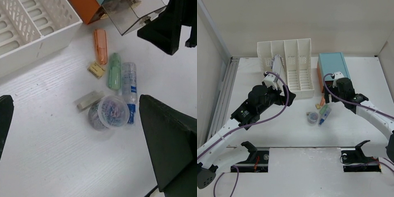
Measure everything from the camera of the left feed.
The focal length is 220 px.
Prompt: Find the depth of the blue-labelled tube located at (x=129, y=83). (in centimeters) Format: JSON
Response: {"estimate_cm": 45.2}

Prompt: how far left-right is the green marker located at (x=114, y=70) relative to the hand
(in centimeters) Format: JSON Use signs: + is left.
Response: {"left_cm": -7.4}

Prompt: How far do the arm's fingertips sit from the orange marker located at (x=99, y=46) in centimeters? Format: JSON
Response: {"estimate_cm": 33.7}

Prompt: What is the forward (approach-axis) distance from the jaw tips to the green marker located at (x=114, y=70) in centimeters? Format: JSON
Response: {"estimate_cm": 22.2}

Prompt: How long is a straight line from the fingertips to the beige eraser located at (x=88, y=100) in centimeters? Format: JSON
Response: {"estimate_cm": 27.1}

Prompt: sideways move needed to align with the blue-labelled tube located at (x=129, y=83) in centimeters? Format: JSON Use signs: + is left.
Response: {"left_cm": -10.2}

